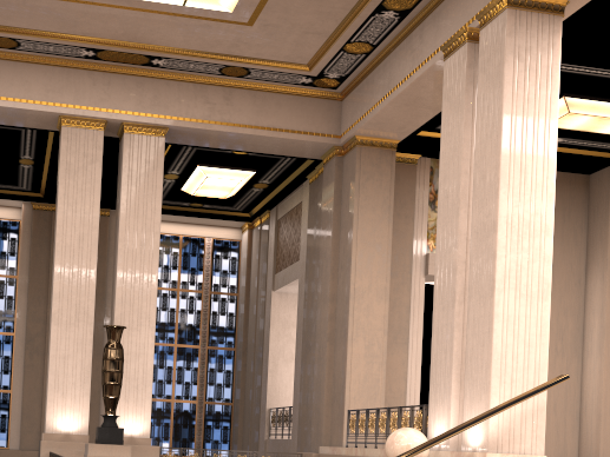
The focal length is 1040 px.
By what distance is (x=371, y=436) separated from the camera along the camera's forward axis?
52.0 feet

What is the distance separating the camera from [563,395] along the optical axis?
19192mm

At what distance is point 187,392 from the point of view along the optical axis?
24.6 meters

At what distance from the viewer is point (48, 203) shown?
23806mm

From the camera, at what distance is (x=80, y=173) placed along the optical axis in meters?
17.5

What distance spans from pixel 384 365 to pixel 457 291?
480cm

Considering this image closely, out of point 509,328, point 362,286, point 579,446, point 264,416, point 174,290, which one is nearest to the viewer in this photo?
point 509,328

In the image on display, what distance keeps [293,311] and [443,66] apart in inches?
362

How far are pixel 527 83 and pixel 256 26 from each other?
5.12 metres

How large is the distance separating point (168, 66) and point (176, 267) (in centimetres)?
820

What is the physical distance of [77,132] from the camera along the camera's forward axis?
17606 millimetres

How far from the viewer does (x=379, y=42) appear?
54.5 feet

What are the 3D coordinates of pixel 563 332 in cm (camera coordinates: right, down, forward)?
(473, 193, 1942)

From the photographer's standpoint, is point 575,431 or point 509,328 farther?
point 575,431

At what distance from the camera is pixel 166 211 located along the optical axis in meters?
24.4

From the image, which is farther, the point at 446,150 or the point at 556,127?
the point at 446,150

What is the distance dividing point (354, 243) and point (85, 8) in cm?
568

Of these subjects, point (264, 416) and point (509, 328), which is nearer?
point (509, 328)

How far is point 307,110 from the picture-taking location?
1863 cm

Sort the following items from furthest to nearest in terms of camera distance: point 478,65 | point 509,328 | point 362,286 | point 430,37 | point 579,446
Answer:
point 579,446 > point 362,286 > point 430,37 > point 478,65 > point 509,328

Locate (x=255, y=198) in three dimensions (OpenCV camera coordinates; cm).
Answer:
(-110, -65, 2340)

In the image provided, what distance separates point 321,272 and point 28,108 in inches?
226

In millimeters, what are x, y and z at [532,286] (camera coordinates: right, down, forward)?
(2597, 682, 12192)
